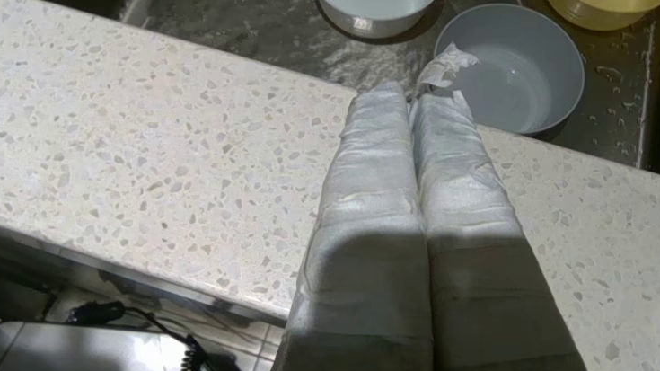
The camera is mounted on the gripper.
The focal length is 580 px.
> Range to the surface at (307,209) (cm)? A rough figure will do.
23 centimeters.
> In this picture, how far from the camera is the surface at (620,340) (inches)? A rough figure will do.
8 inches.
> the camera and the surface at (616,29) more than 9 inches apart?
Yes.
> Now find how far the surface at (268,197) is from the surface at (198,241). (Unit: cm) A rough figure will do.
3 centimeters.
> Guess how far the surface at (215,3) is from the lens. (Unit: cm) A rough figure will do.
51 centimeters.
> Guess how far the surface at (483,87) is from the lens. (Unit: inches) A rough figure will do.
19 inches.
